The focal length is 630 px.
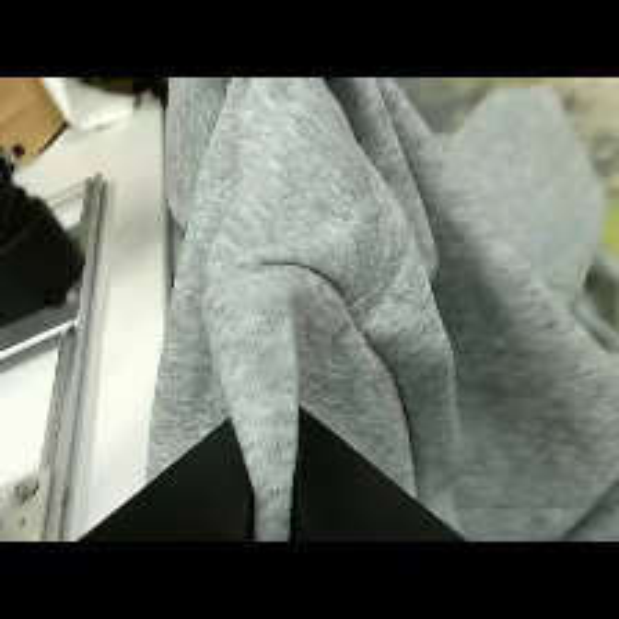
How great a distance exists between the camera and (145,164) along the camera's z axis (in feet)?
2.746

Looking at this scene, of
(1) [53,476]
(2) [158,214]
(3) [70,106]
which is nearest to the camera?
(1) [53,476]

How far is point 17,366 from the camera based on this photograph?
1.998 ft

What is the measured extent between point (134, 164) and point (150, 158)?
0.026m

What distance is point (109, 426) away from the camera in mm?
498

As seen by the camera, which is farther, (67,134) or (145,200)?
(67,134)

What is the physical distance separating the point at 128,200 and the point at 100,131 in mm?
294

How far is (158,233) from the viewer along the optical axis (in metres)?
0.688

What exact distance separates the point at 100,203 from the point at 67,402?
34.4 centimetres

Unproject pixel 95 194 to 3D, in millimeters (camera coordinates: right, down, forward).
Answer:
(-220, -189, 804)

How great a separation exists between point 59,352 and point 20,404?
0.061 m

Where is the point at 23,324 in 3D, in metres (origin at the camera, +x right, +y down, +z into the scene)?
(-0.242, -0.019, 0.626)

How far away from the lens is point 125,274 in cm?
65.7

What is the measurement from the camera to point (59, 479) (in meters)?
0.468

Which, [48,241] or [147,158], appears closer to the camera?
[48,241]

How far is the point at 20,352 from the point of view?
2.049 ft

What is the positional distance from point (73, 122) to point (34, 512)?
75.5cm

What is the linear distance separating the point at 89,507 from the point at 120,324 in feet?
0.658

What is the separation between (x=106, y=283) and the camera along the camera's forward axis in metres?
0.660

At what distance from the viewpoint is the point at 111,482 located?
1.492 feet

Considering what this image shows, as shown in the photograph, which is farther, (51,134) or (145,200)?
(51,134)

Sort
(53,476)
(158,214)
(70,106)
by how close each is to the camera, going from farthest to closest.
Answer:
(70,106), (158,214), (53,476)

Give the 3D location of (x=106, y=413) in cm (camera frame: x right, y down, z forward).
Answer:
(-13.2, 5.6, 51.3)
